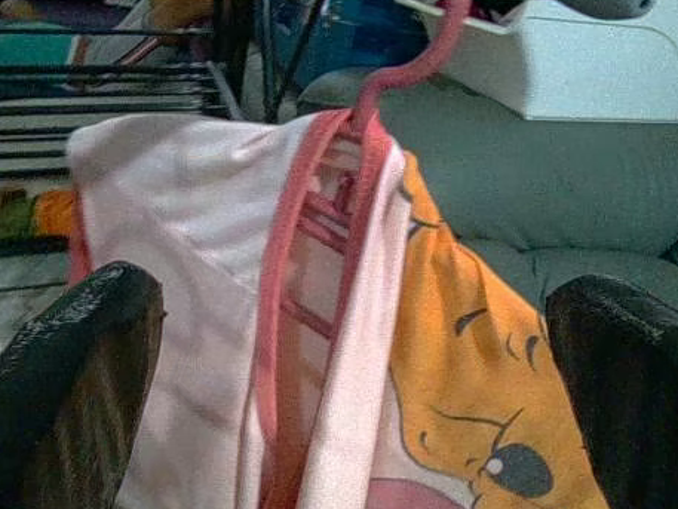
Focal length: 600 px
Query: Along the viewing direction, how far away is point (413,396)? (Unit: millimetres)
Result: Its depth is about 250 millimetres.
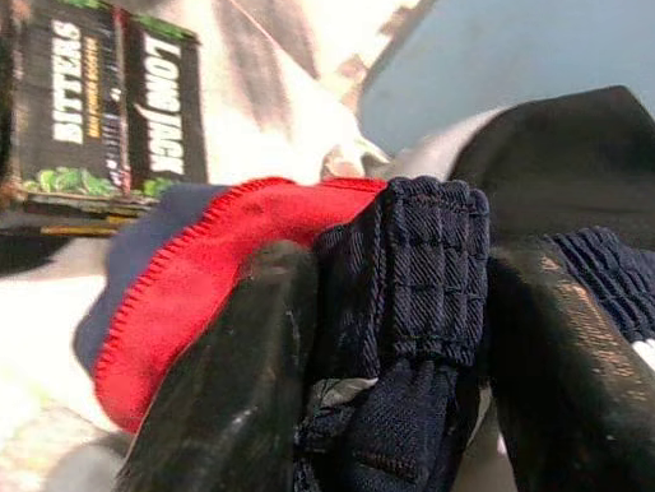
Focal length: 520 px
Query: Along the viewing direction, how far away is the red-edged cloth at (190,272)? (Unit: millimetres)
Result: Its depth is about 113 millimetres.
